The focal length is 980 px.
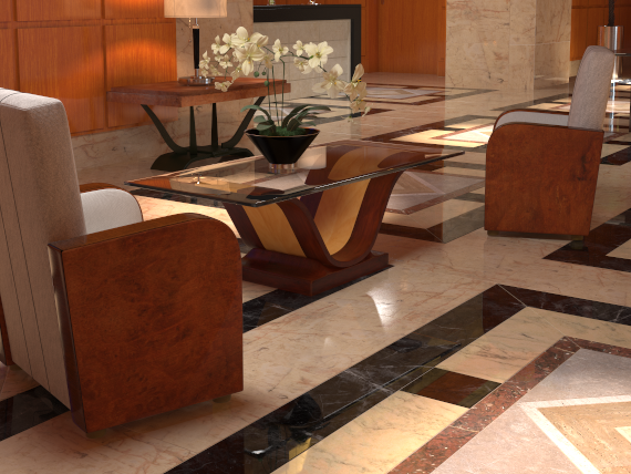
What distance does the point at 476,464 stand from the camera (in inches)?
106

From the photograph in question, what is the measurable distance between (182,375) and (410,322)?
118 centimetres

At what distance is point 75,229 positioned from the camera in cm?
270

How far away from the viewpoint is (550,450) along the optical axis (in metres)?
2.78

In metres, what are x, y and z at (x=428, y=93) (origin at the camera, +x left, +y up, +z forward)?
(-1.47, 1.85, 12.62)

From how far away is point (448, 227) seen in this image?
5.34m

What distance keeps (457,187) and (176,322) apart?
3.86m

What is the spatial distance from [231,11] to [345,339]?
17.1 feet

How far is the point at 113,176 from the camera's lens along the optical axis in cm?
682

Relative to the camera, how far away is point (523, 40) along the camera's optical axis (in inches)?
512

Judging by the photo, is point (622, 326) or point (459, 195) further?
point (459, 195)

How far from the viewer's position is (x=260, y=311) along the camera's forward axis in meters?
3.93

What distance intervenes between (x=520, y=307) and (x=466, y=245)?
1.00 metres

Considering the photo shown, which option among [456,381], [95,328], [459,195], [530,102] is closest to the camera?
[95,328]

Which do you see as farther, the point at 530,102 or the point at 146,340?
the point at 530,102

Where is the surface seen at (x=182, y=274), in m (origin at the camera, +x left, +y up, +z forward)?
(0.38, -0.11, 2.83)

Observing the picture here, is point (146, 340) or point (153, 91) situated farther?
point (153, 91)

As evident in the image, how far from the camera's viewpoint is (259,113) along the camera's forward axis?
34.4ft

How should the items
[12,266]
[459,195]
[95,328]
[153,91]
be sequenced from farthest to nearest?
[153,91] > [459,195] > [12,266] > [95,328]

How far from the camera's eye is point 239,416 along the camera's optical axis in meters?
2.97

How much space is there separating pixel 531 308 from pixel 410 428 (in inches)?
49.5

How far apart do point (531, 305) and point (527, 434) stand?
1.22m

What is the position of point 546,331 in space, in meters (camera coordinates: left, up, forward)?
(-0.85, -0.35, 3.72)
